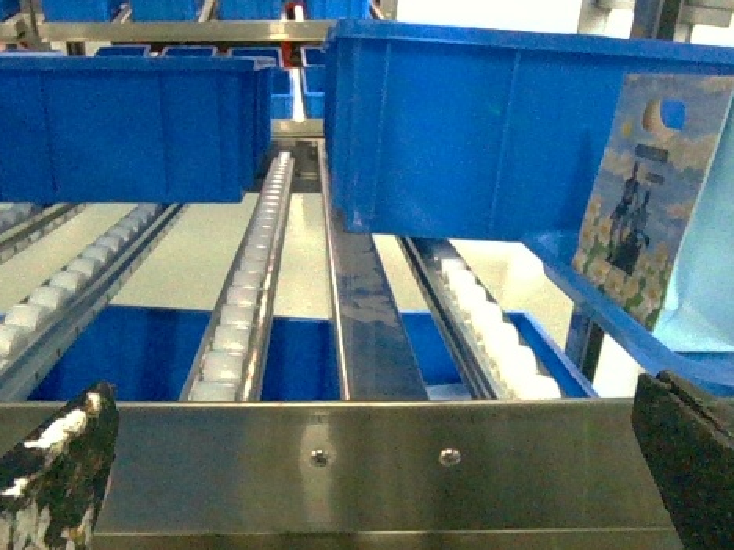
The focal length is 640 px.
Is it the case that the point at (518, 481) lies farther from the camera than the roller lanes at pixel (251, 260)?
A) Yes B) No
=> B) No
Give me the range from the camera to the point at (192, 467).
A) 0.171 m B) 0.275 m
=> B) 0.275 m
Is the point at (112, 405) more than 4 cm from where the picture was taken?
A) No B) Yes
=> B) Yes
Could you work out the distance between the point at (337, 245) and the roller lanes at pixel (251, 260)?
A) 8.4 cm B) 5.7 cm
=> A) 8.4 cm
